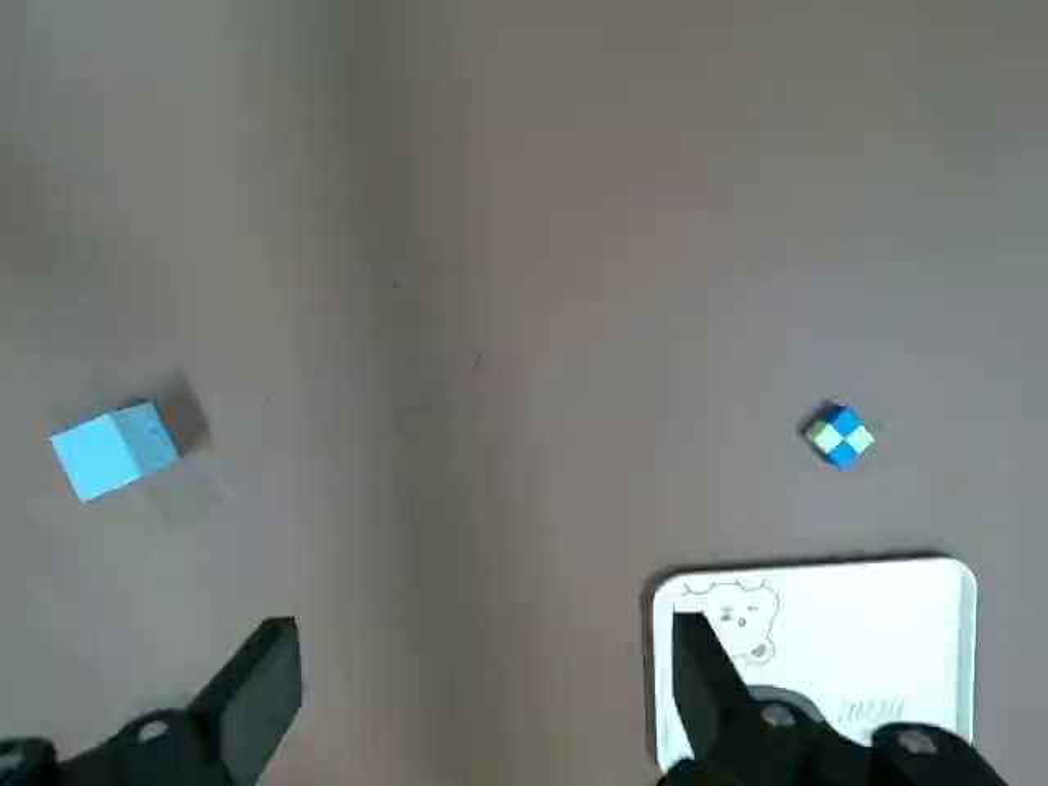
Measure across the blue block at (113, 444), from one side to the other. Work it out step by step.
Actual span ≈ 5.9 cm
Opposite edges: (101, 417), (129, 481)
Apparent span = sqrt((129 - 101)^2 + (481 - 417)^2) = 70 px
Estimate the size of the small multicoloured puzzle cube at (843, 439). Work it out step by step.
Actual span ≈ 5.1 cm
Opposite edges: (817, 413), (859, 455)
Apparent span = sqrt((859 - 817)^2 + (455 - 413)^2) = 59 px
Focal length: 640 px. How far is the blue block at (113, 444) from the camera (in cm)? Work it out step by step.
Distance from the camera = focal length * actual span / apparent span = 640 * 5.9 / 70 = 53.9 cm
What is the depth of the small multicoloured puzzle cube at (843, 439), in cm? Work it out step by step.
Distance from the camera = focal length * actual span / apparent span = 640 * 5.1 / 59 = 55.3 cm
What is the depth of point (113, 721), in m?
0.624
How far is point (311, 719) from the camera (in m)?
0.623
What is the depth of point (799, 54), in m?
0.536
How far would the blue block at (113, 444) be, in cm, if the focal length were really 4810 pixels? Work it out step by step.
Distance from the camera = focal length * actual span / apparent span = 4810 * 5.9 / 70 = 405.4 cm
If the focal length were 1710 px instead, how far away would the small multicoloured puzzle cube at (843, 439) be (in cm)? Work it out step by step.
Distance from the camera = focal length * actual span / apparent span = 1710 * 5.1 / 59 = 147.8 cm
